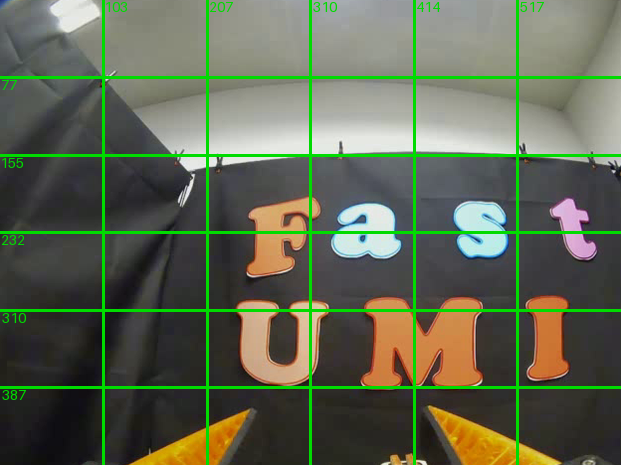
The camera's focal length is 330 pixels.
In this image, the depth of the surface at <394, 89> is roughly 2565 mm.
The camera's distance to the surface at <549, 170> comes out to 1107 mm.
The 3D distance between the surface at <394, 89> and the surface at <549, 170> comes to 1866 mm.
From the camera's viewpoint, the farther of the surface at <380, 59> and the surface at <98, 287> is the surface at <380, 59>.
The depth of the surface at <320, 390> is 764 mm.
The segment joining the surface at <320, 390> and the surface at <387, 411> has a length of 189 mm.
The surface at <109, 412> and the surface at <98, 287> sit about 415 mm from each other.
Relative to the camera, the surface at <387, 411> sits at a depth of 694 mm.
